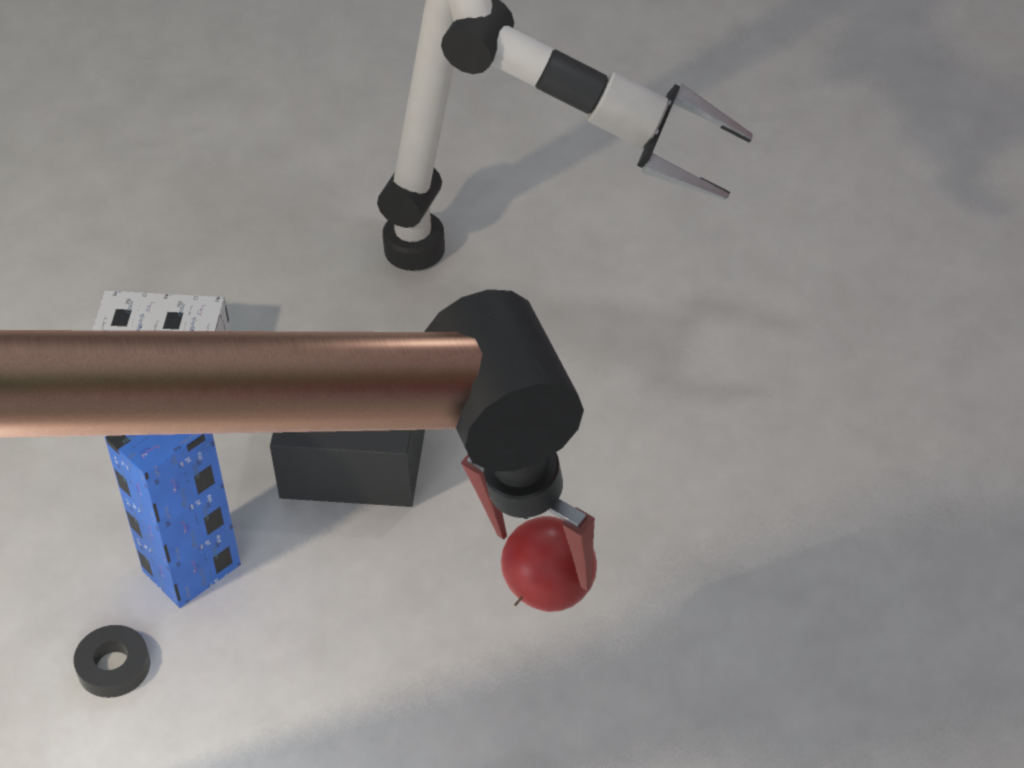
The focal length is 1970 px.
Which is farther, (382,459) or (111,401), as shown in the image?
(382,459)

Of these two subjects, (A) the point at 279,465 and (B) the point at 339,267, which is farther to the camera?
(B) the point at 339,267

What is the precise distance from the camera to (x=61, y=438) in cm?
204.1

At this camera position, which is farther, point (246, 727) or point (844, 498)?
point (844, 498)

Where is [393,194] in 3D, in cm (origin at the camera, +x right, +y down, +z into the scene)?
(-12.7, -20.3, 210.8)

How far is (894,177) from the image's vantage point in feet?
7.440

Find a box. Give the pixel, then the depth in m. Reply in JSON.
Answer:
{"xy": [176, 510], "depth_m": 1.804}

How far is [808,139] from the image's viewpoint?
7.590ft

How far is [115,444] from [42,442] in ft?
1.000

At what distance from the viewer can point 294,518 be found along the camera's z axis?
1.966 m

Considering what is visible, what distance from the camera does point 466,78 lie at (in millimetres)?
2400

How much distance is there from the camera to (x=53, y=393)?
1293 millimetres

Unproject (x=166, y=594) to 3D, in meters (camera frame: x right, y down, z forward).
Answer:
(-0.334, 0.203, 1.906)

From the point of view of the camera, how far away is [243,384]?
1.349 m

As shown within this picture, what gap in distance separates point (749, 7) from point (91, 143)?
32.69 inches

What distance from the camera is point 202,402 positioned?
1339 mm

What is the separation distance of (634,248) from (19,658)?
0.804 meters

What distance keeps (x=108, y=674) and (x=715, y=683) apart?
1.847 ft
